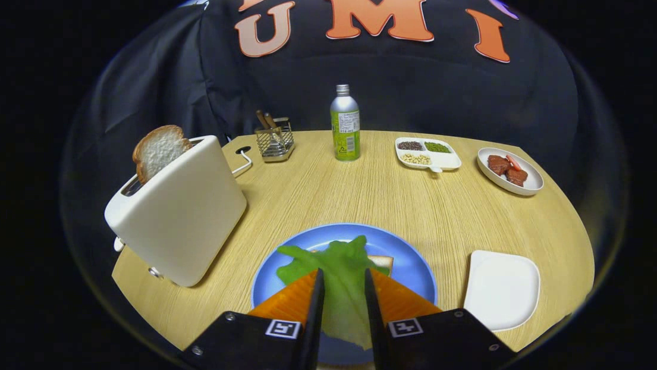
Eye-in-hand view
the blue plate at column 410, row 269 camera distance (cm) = 19
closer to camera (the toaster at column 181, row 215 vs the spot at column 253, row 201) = toaster at column 181, row 215
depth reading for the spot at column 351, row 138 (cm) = 42
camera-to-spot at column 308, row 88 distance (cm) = 67
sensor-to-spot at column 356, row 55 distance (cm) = 52
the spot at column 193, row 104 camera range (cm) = 71
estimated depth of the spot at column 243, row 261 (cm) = 24
